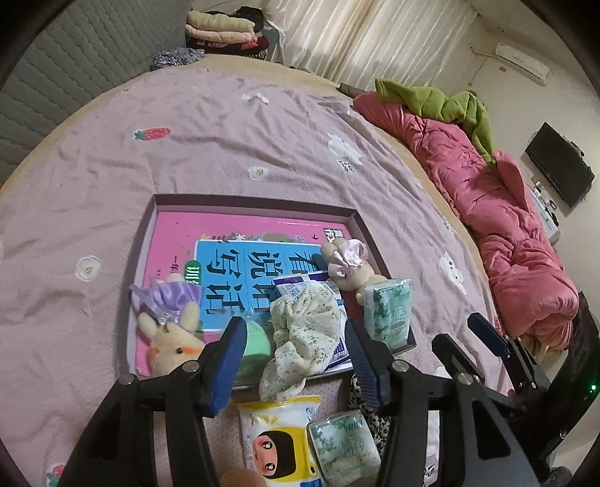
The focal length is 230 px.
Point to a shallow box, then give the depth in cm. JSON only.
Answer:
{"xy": [254, 205], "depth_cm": 30.1}

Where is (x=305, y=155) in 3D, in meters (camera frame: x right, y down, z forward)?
(0.015, -0.215, 0.430)

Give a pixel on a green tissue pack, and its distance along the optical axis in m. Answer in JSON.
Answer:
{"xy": [387, 309], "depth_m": 0.214}

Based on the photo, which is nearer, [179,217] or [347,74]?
[179,217]

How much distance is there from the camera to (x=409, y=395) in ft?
0.195

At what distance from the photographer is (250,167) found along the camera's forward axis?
0.358 metres

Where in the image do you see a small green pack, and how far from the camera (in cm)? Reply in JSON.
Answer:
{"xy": [343, 445], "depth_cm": 16.1}

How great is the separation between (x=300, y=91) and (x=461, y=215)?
754 mm

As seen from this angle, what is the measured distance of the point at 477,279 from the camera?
424 millimetres

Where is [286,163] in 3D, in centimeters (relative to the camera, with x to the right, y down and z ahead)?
(-1.9, -17.5, 38.1)

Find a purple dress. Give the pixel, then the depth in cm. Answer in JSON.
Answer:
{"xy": [180, 295], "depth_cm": 18.2}

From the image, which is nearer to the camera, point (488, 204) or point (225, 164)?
point (225, 164)

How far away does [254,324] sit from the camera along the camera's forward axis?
0.189m

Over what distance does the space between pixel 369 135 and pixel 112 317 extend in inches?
28.68

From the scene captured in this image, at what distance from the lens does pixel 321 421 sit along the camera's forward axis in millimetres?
178

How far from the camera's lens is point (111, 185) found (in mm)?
244

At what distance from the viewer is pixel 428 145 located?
71.7 centimetres

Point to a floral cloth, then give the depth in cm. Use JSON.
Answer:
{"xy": [303, 329], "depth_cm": 17.6}

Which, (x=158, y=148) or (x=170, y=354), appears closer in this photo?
(x=170, y=354)

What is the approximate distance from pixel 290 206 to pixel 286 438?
0.926 ft

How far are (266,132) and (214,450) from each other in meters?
0.536

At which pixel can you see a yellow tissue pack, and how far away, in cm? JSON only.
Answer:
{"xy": [279, 438], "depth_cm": 15.7}

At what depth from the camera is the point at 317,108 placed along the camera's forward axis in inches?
25.56
